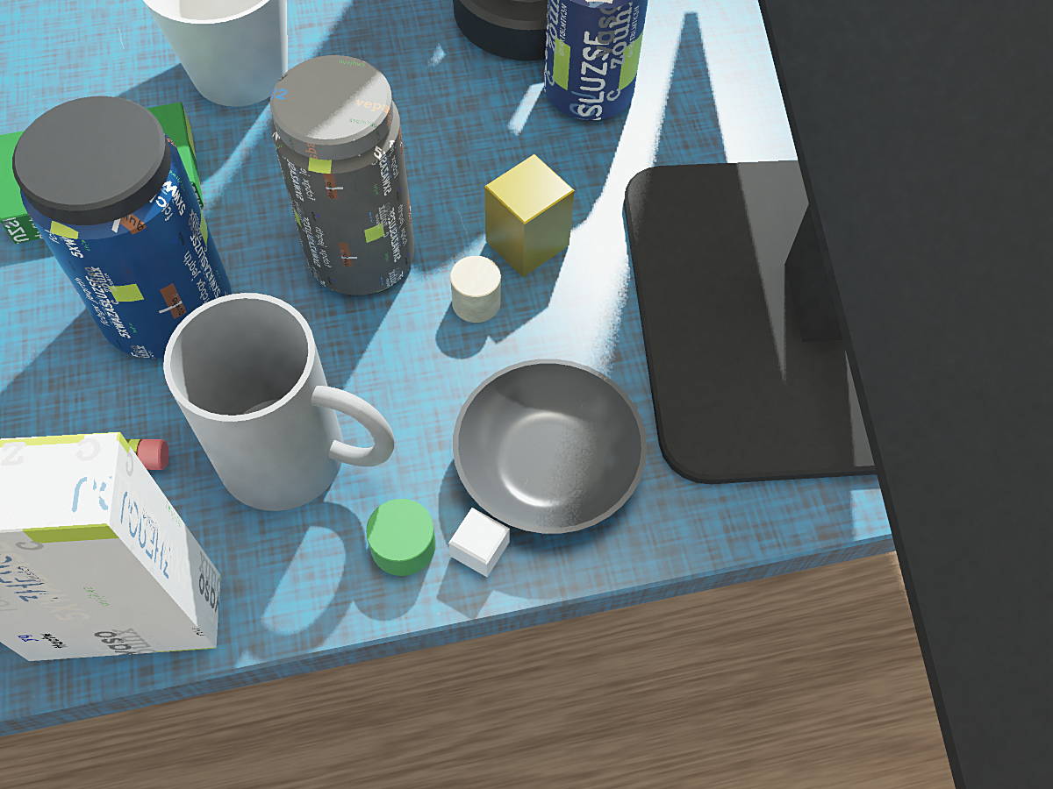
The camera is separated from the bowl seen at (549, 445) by 59.0 centimeters.
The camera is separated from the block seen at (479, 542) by 54.3 centimeters.
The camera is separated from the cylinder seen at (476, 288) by 61.0 centimeters.
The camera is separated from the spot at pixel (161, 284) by 55.6 centimeters.
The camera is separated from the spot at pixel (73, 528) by 38.9 centimeters.
